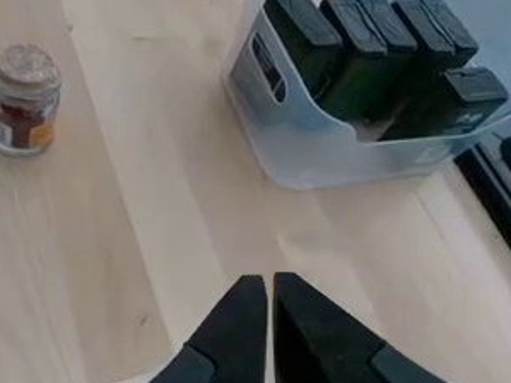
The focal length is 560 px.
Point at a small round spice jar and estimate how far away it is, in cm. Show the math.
Pixel: (23, 70)
Edges: (23, 45), (23, 154)
Apparent size = 154 - 45 = 109 px
Actual size ~ 6.3 cm
Distance = focal length * actual size / apparent size = 560 * 6.3 / 109 = 32.4 cm
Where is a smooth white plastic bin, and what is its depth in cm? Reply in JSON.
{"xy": [315, 154], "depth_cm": 35.6}
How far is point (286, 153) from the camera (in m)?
0.369
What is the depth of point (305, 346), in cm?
7.5
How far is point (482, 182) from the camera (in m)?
0.465
